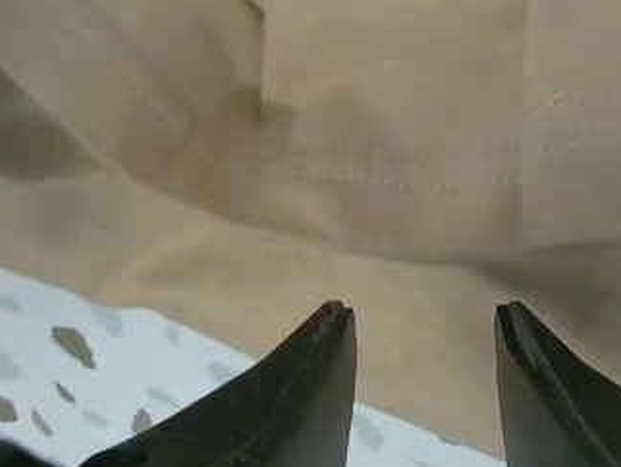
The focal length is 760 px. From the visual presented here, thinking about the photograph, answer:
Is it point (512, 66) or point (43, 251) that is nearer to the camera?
point (512, 66)

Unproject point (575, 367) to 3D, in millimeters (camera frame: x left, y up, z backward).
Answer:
(-37, -19, -102)

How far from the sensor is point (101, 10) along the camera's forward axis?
17.1 cm

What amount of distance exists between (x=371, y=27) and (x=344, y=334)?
68 mm

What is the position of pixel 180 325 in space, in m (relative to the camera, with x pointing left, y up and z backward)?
(0.040, -0.029, -0.249)

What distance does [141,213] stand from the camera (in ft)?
0.668

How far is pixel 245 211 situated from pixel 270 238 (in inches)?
1.09

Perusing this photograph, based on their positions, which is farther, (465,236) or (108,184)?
(108,184)

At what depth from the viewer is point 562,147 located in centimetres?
13.0

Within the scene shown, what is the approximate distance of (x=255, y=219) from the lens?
0.166 metres

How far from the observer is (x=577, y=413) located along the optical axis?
0.085m

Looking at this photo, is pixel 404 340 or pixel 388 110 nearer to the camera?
pixel 388 110

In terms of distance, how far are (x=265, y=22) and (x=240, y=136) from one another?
2.7 centimetres

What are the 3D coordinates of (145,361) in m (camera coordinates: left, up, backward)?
(0.055, -0.043, -0.268)

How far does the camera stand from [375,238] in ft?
0.503

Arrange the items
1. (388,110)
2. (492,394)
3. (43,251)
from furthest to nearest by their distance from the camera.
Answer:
(43,251) > (492,394) > (388,110)

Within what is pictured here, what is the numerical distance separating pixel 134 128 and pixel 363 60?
5.0 cm

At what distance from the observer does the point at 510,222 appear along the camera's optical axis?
0.460 ft

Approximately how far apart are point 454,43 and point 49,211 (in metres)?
0.121

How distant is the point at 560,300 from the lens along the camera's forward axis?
0.156 metres

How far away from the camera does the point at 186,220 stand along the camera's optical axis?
20.1 centimetres

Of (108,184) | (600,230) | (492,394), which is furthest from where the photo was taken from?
(108,184)

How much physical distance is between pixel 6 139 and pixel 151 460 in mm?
146
